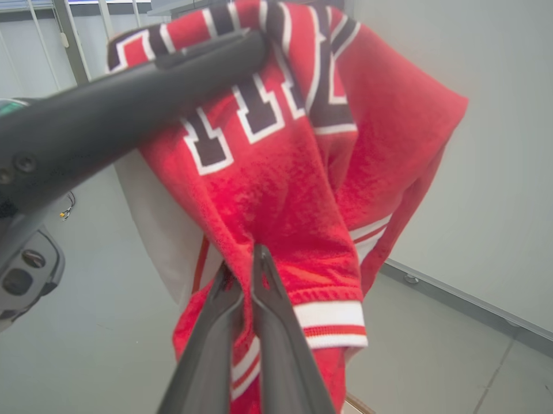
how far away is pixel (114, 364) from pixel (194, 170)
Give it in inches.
roughly 27.1 inches
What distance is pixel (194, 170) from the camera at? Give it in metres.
roughly 0.076 metres
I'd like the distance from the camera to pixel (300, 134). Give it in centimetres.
roughly 7.9 centimetres
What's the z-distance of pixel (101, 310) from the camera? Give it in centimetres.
roughly 66.5 centimetres
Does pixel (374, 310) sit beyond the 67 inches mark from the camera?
no
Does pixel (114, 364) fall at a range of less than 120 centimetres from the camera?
yes
